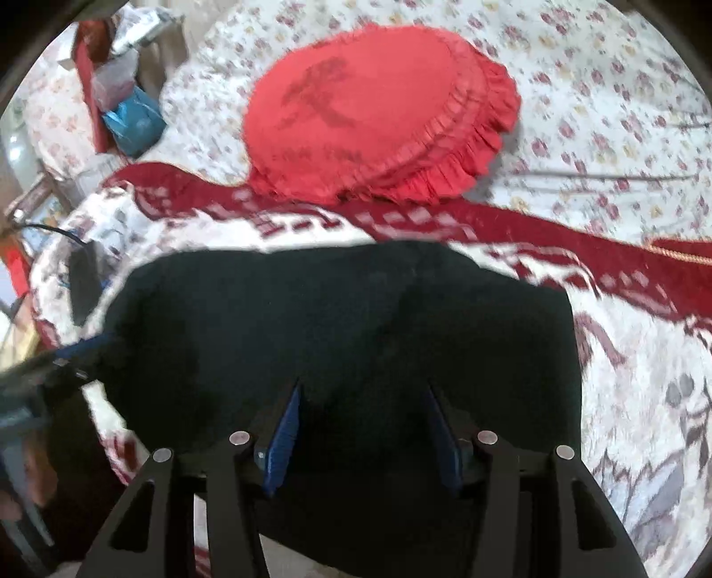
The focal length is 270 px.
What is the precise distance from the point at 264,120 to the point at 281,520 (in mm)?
449

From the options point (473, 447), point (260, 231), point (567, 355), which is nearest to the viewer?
point (473, 447)

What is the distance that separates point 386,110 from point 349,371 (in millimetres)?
290

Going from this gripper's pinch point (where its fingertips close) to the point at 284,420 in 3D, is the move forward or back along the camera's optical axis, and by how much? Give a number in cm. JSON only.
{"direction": "back", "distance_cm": 4.3}

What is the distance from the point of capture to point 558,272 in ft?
0.623

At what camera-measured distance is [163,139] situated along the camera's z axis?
588 millimetres

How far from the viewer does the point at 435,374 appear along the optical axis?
127 millimetres

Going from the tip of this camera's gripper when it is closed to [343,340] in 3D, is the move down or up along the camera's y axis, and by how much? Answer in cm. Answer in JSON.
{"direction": "up", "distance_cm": 2.3}

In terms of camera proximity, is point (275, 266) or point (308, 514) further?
point (275, 266)

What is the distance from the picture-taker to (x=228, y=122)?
0.442 meters

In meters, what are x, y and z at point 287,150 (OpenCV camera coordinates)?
(-0.094, -0.218, 0.307)

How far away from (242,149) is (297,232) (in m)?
0.368

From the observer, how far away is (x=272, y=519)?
0.362ft

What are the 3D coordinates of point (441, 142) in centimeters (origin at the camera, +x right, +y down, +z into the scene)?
(9.5, -19.7, 25.8)

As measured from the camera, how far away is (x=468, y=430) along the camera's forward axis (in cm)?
7.8

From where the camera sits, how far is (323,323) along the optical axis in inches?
6.02

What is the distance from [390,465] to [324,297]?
0.332ft

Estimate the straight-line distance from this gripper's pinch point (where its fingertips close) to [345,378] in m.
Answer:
0.010

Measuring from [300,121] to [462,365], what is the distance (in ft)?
1.117

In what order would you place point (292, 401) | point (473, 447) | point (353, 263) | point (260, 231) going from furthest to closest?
1. point (260, 231)
2. point (353, 263)
3. point (292, 401)
4. point (473, 447)

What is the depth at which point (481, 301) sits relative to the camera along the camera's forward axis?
0.488 feet

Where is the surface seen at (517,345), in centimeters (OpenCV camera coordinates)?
(8.6, 1.6, 13.0)

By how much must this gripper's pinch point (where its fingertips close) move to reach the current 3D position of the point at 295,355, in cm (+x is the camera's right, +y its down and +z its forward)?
(-3.6, -1.4, 1.8)

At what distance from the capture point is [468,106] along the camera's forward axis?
0.753 feet

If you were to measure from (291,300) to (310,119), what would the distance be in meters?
0.264

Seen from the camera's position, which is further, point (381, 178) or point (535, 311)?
point (381, 178)
